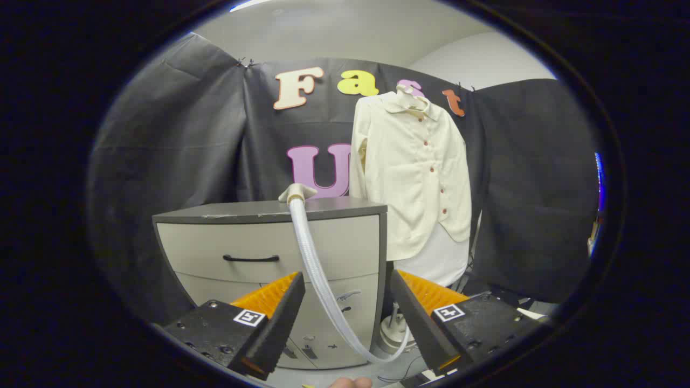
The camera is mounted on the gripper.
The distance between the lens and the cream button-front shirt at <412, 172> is 48 centimetres.
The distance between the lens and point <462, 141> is 56 centimetres.
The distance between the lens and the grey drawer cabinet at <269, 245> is 30 centimetres.
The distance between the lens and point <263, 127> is 68 centimetres.
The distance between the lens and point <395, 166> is 48 centimetres.
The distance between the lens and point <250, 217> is 29 centimetres.
